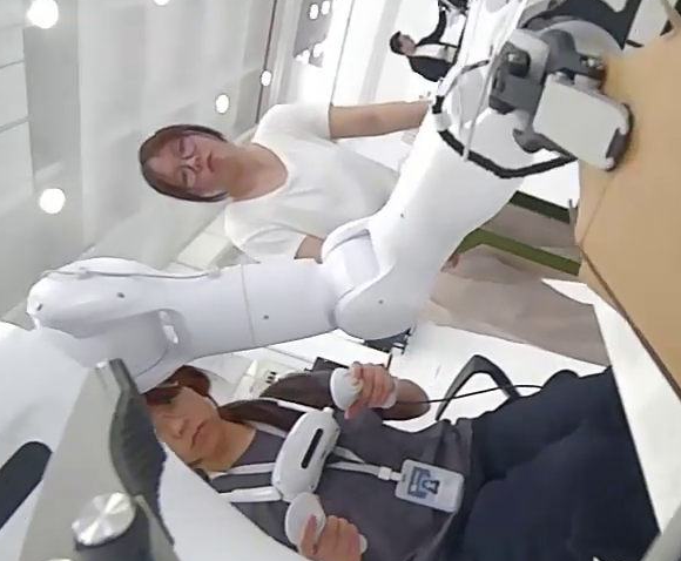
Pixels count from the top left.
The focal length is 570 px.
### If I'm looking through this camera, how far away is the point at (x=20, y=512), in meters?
About 0.358 m

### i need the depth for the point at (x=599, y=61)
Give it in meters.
About 0.229 m

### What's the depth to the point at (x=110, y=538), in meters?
About 0.077 m

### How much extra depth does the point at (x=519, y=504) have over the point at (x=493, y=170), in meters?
About 0.397 m

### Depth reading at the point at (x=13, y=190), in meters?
About 5.242 m

